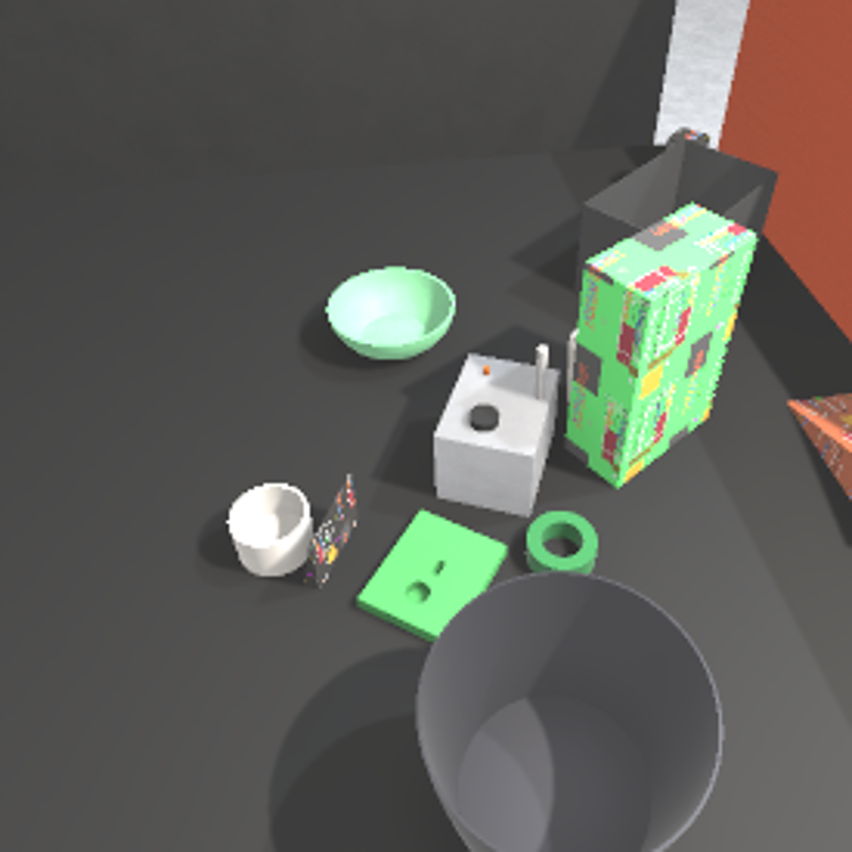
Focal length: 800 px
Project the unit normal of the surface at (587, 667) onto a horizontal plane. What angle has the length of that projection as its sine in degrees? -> 80
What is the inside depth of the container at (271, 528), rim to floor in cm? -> 3.2
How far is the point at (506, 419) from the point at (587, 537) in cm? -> 10.8
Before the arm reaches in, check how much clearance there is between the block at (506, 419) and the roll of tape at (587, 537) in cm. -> 1.5
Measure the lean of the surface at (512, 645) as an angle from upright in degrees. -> 9
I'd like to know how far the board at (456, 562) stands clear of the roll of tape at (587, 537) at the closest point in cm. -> 1.5
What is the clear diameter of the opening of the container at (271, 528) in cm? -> 5.3
